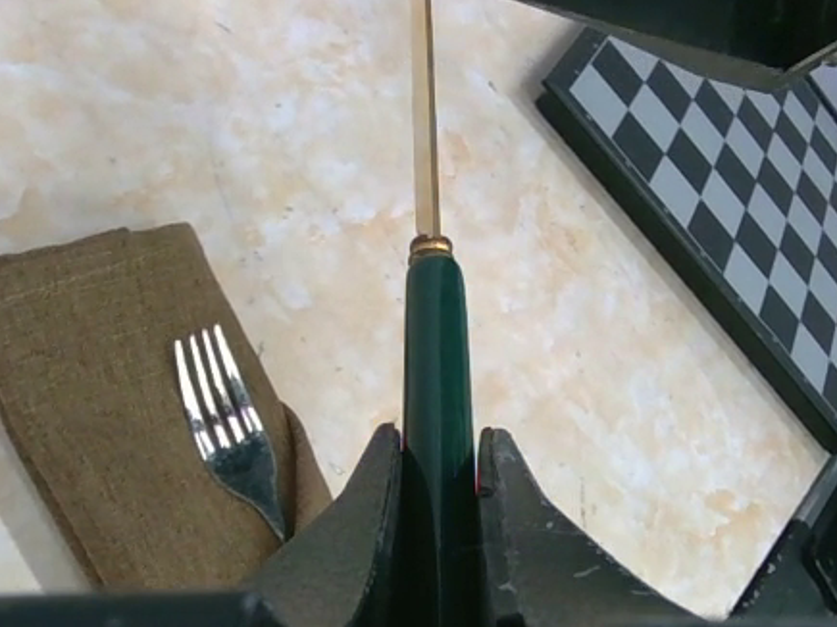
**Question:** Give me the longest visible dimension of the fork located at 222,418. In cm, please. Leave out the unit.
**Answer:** 6.6

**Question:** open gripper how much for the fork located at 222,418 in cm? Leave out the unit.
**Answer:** 2.3

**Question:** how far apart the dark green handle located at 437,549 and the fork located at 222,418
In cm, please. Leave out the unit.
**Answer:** 17.3

